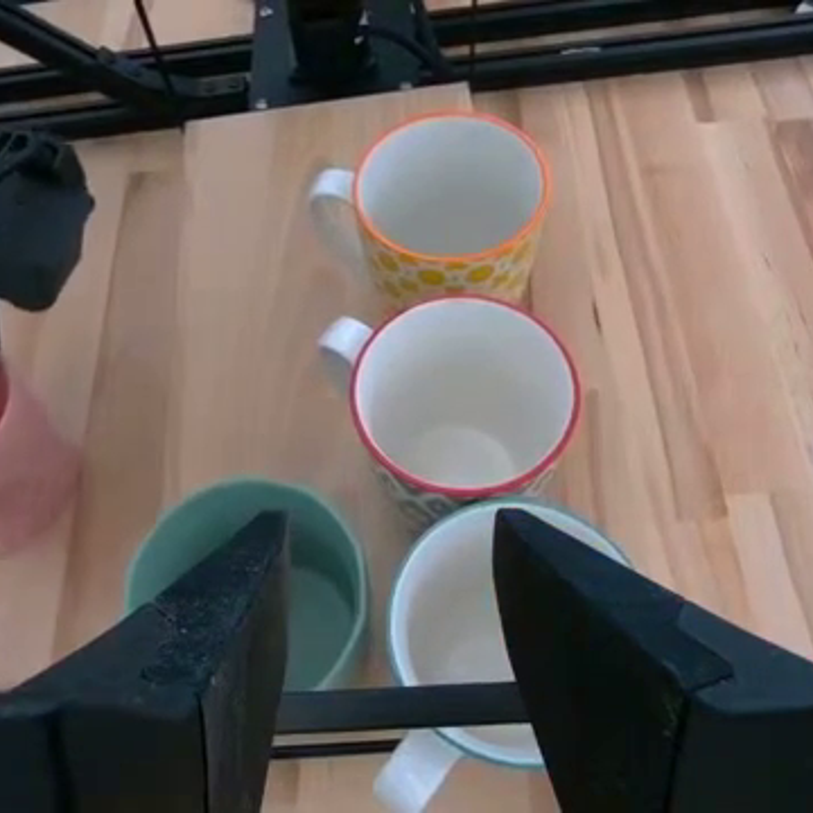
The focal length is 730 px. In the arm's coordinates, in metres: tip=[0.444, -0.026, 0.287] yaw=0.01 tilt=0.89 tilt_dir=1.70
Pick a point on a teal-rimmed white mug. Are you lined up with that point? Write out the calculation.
Teal-rimmed white mug: pixel (443, 622)
Going straight down, the gripper lands at: (422, 672)
Gap right in the image ≈ 0.007 m
Gap up in the image ≈ 0.021 m
Image right, in the arm's axes = (cos(yaw), sin(yaw)) = (cos(0.01), sin(0.01)) = (1.000, 0.010)
Image up, in the arm's axes = (-sin(yaw), cos(yaw)) = (-0.010, 1.000)
Move = gap right × image right + gap up × image up = 0.007 × (1.000, 0.010) + 0.021 × (-0.010, 1.000) = (0.007, 0.021) m
New position = tip + move = (0.444, -0.026) + (0.007, 0.021) = (0.451, -0.005) m
Length of the move = √(0.007² + 0.021²) = 0.022 m
Lined up (within 0.02 m)? 0.022 ≥ 0.02, so no
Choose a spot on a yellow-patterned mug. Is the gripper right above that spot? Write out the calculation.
Yellow-patterned mug: pixel (430, 217)
Going straight down, the gripper lands at: (422, 672)
Gap right in the image ≈ 0.014 m
Gap up in the image ≈ 0.223 m
Image right, in the arm's axes = (cos(yaw), sin(yaw)) = (cos(0.01), sin(0.01)) = (1.000, 0.010)
Image up, in the arm's axes = (-sin(yaw), cos(yaw)) = (-0.010, 1.000)
Move = gap right × image right + gap up × image up = 0.014 × (1.000, 0.010) + 0.223 × (-0.010, 1.000) = (0.012, 0.223) m
New position = tip + move = (0.444, -0.026) + (0.012, 0.223) = (0.456, 0.197) m
Length of the move = √(0.012² + 0.223²) = 0.223 m
Lined up (within 0.02 m)? 0.223 ≥ 0.02, so no
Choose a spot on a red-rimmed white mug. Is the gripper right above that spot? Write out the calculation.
Red-rimmed white mug: pixel (459, 376)
Going straight down, the gripper lands at: (422, 672)
Gap right in the image ≈ 0.021 m
Gap up in the image ≈ 0.138 m
Image right, in the arm's axes = (cos(yaw), sin(yaw)) = (cos(0.01), sin(0.01)) = (1.000, 0.010)
Image up, in the arm's axes = (-sin(yaw), cos(yaw)) = (-0.010, 1.000)
Move = gap right × image right + gap up × image up = 0.021 × (1.000, 0.010) + 0.138 × (-0.010, 1.000) = (0.020, 0.138) m
New position = tip + move = (0.444, -0.026) + (0.020, 0.138) = (0.464, 0.112) m
Length of the move = √(0.020² + 0.138²) = 0.139 m
Lined up (within 0.02 m)? 0.139 ≥ 0.02, so no
